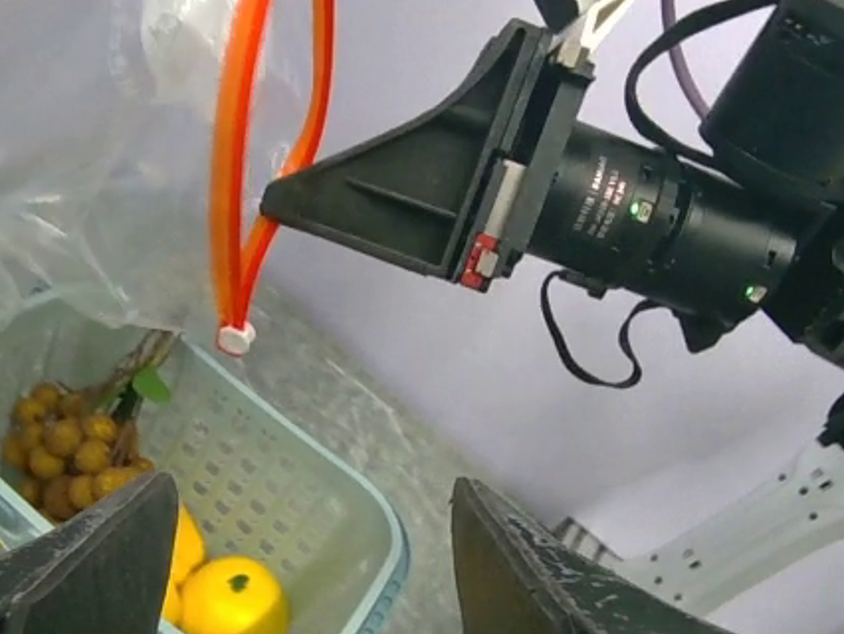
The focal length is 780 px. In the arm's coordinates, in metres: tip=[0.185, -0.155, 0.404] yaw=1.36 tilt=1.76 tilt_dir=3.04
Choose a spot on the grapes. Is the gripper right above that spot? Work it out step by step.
Grapes: at (70, 452)
Going straight down, the gripper lands: below the image
Error right in the image: about -0.053 m
Error up in the image: about 0.247 m
Image right, in the arm's axes = (cos(yaw), sin(yaw)) = (cos(1.36), sin(1.36)) = (0.209, 0.978)
Image up, in the arm's axes = (-sin(yaw), cos(yaw)) = (-0.978, 0.209)
Move = error right * image right + error up * image up = -0.053 * (0.209, 0.978) + 0.247 * (-0.978, 0.209) = (-0.253, 0.000) m
Goal = tip + move = (0.185, -0.155) + (-0.253, 0.000) = (-0.068, -0.155) m
Distance to move = sqrt((-0.253)^2 + 0.000^2) = 0.253 m
Lined up (within 0.02 m)? 0.253 >= 0.02, so no
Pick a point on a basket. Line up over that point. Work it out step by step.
Basket: at (375, 549)
Going straight down, the gripper lands: below the image
Error right in the image: about 0.144 m
Error up in the image: about 0.229 m
Image right, in the arm's axes = (cos(yaw), sin(yaw)) = (cos(1.36), sin(1.36)) = (0.209, 0.978)
Image up, in the arm's axes = (-sin(yaw), cos(yaw)) = (-0.978, 0.209)
Move = error right * image right + error up * image up = 0.144 * (0.209, 0.978) + 0.229 * (-0.978, 0.209) = (-0.194, 0.189) m
Goal = tip + move = (0.185, -0.155) + (-0.194, 0.189) = (-0.009, 0.034) m
Distance to move = sqrt((-0.194)^2 + 0.189^2) = 0.271 m
Lined up to begin with (within 0.02 m)? 0.271 >= 0.02, so no
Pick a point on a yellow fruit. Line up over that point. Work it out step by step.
Yellow fruit: at (230, 609)
Going straight down, the gripper lands: below the image
Error right in the image: about 0.081 m
Error up in the image: about 0.215 m
Image right, in the arm's axes = (cos(yaw), sin(yaw)) = (cos(1.36), sin(1.36)) = (0.209, 0.978)
Image up, in the arm's axes = (-sin(yaw), cos(yaw)) = (-0.978, 0.209)
Move = error right * image right + error up * image up = 0.081 * (0.209, 0.978) + 0.215 * (-0.978, 0.209) = (-0.193, 0.124) m
Goal = tip + move = (0.185, -0.155) + (-0.193, 0.124) = (-0.008, -0.031) m
Distance to move = sqrt((-0.193)^2 + 0.124^2) = 0.229 m
Lined up to begin with (within 0.02 m)? 0.229 >= 0.02, so no
